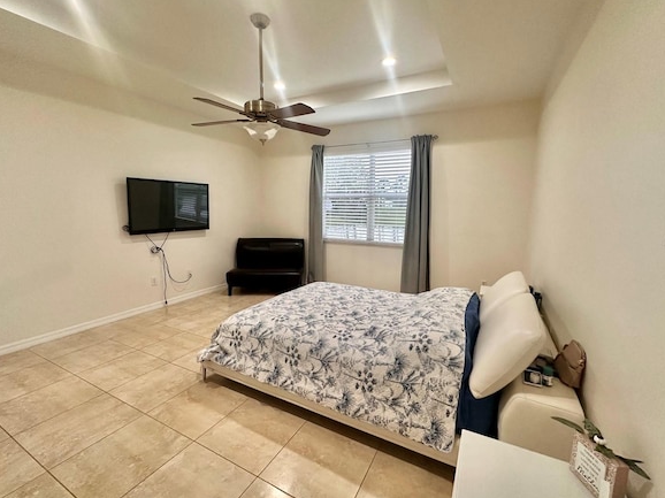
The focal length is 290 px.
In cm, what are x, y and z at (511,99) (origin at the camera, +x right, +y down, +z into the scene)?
(202, -168, 315)

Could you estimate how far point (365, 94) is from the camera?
10.7ft

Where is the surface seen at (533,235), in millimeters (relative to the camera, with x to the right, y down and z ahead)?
(2089, -144, 2926)

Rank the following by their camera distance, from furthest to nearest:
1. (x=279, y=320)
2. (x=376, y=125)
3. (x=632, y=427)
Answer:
(x=376, y=125), (x=279, y=320), (x=632, y=427)

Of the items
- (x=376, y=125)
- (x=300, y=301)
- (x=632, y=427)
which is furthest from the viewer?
(x=376, y=125)

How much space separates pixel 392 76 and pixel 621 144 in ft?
8.12

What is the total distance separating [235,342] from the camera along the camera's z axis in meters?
2.14

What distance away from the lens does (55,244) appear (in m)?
2.95

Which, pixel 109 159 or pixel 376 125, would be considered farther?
pixel 376 125

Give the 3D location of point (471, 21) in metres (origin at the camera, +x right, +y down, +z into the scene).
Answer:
(0.92, -1.50, 1.84)

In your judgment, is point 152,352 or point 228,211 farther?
point 228,211

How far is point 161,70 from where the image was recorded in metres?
2.86

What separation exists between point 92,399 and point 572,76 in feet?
13.2

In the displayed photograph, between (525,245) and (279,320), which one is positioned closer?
(279,320)

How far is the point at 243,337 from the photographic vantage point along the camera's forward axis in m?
2.11

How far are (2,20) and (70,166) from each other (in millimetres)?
1246

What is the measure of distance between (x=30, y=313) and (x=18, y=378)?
776mm

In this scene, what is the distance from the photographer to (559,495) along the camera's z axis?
872 millimetres

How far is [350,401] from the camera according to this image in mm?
1721

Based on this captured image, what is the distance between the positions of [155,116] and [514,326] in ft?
14.3

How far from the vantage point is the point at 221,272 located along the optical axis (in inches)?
188

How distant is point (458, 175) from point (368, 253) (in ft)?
5.43

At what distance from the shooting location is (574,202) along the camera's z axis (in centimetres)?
164
